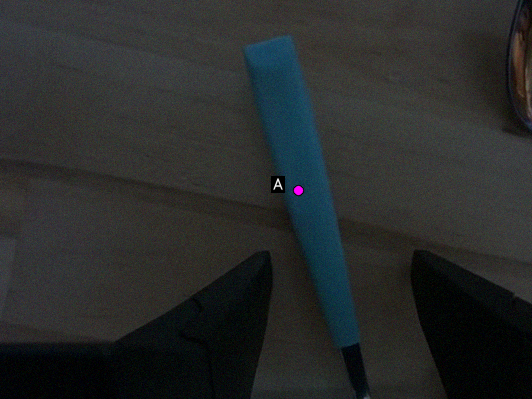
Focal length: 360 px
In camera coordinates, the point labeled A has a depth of 10 centimeters.
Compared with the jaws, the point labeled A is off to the left.
